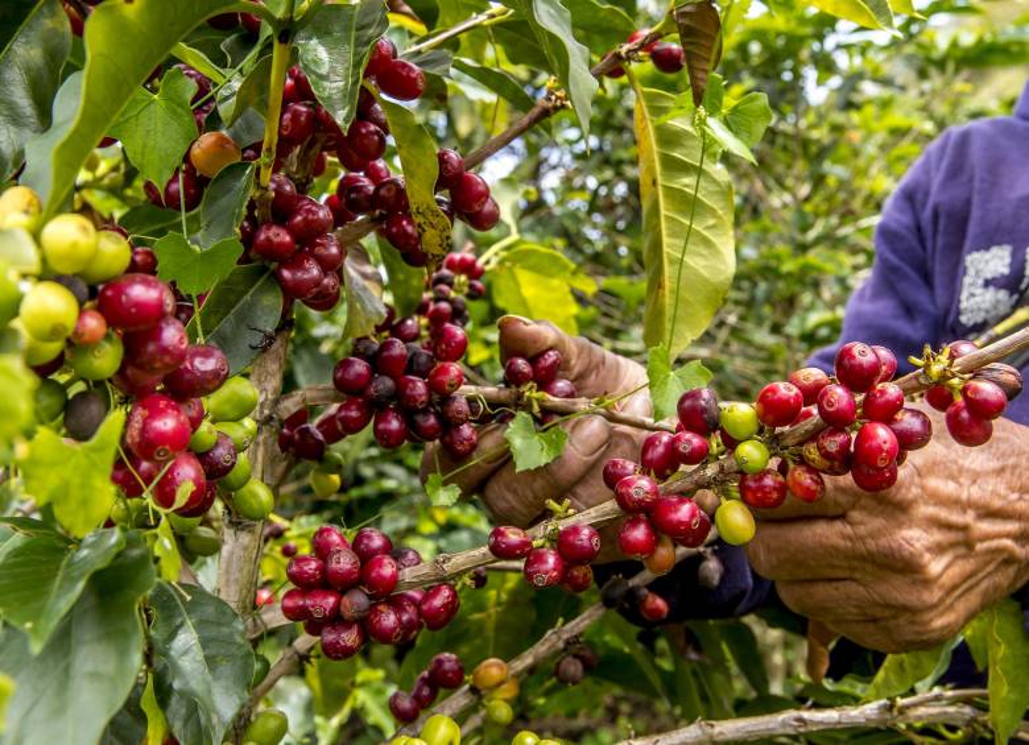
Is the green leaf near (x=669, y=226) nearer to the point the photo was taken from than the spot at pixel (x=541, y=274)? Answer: Yes.
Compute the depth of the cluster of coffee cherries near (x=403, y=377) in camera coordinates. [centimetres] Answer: 47.0cm.
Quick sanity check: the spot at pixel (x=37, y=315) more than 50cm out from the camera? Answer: No.
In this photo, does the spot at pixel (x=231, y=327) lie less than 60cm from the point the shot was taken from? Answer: Yes.
